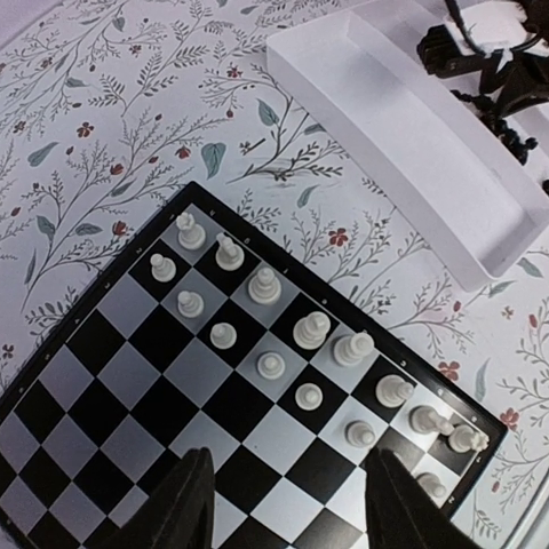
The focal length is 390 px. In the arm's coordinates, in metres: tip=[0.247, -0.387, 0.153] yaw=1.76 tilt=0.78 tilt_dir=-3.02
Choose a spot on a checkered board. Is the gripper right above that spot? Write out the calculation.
Checkered board: pixel (127, 388)
Spot straight below the gripper: (276, 430)
Error right in the image ≈ -0.092 m
Error up in the image ≈ 0.023 m
Image right, in the arm's axes = (cos(yaw), sin(yaw)) = (cos(1.76), sin(1.76)) = (-0.188, 0.982)
Image up, in the arm's axes = (-sin(yaw), cos(yaw)) = (-0.982, -0.188)
Move = error right * image right + error up * image up = -0.092 * (-0.188, 0.982) + 0.023 * (-0.982, -0.188) = (-0.005, -0.095) m
Target = tip + move = (0.247, -0.387) + (-0.005, -0.095) = (0.242, -0.482) m
Length of the move = sqrt((-0.005)^2 + (-0.095)^2) = 0.095 m
Lined up (within 0.02 m)? 0.095 >= 0.02, so no
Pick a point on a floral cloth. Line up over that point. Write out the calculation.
Floral cloth: pixel (117, 102)
Spot straight below the gripper: (276, 430)
Error right in the image ≈ -0.145 m
Error up in the image ≈ 0.262 m
Image right, in the arm's axes = (cos(yaw), sin(yaw)) = (cos(1.76), sin(1.76)) = (-0.188, 0.982)
Image up, in the arm's axes = (-sin(yaw), cos(yaw)) = (-0.982, -0.188)
Move = error right * image right + error up * image up = -0.145 * (-0.188, 0.982) + 0.262 * (-0.982, -0.188) = (-0.230, -0.192) m
Target = tip + move = (0.247, -0.387) + (-0.230, -0.192) = (0.017, -0.579) m
Length of the move = sqrt((-0.230)^2 + (-0.192)^2) = 0.300 m
Lined up already (within 0.02 m)? 0.300 >= 0.02, so no
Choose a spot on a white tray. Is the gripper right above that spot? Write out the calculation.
White tray: pixel (349, 63)
Spot straight below the gripper: (276, 430)
Error right in the image ≈ 0.066 m
Error up in the image ≈ 0.309 m
Image right, in the arm's axes = (cos(yaw), sin(yaw)) = (cos(1.76), sin(1.76)) = (-0.188, 0.982)
Image up, in the arm's axes = (-sin(yaw), cos(yaw)) = (-0.982, -0.188)
Move = error right * image right + error up * image up = 0.066 * (-0.188, 0.982) + 0.309 * (-0.982, -0.188) = (-0.316, 0.007) m
Target = tip + move = (0.247, -0.387) + (-0.316, 0.007) = (-0.069, -0.380) m
Length of the move = sqrt((-0.316)^2 + 0.007^2) = 0.316 m
Lined up (within 0.02 m)? 0.316 >= 0.02, so no
